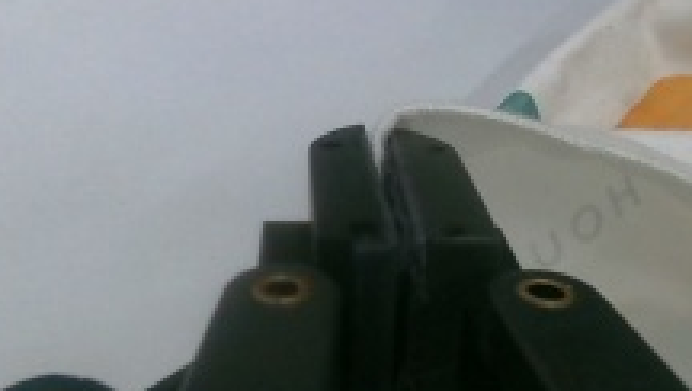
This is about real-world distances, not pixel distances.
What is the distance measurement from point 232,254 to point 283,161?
0.04 meters

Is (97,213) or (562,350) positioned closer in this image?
(562,350)

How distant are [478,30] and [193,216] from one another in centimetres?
14.8

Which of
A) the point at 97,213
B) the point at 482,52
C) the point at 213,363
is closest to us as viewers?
the point at 213,363

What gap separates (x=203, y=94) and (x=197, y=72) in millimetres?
12

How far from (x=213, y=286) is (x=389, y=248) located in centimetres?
12.4

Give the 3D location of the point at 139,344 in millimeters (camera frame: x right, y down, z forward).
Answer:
(-57, 41, 188)

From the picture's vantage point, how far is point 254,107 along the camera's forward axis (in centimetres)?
25.2

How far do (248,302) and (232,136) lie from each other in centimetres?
16.9

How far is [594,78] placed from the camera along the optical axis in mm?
243

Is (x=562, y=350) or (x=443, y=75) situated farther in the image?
(x=443, y=75)

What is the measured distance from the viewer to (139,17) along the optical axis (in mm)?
273

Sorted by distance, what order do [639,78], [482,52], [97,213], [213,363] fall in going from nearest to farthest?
[213,363]
[97,213]
[639,78]
[482,52]

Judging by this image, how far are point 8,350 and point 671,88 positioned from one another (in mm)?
228

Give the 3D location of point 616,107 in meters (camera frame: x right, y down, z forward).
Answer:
(0.092, -0.029, 0.241)

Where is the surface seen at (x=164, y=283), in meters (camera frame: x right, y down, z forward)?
(-0.053, 0.026, 0.201)

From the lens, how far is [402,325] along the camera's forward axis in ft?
0.31

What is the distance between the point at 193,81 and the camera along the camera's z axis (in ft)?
0.84

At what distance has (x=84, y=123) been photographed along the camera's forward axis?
0.23 m

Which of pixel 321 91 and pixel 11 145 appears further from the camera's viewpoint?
pixel 321 91

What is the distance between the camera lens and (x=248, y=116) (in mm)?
248

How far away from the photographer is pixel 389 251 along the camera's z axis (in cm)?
8.9

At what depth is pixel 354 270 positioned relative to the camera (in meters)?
0.09
